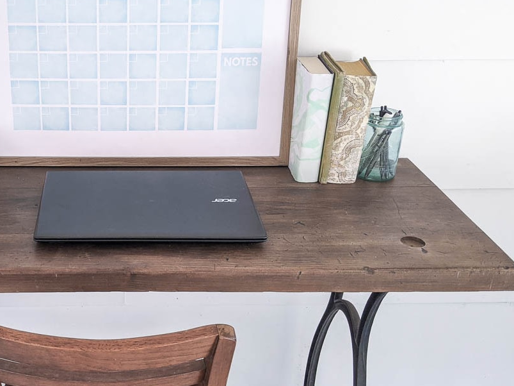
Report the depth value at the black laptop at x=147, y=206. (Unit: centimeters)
169.2 centimeters

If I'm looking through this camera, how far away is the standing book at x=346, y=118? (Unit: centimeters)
174.6 centimeters

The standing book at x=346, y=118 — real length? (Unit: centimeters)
20.2 centimeters

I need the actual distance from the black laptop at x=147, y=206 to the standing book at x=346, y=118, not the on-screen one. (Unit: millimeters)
363 millimeters

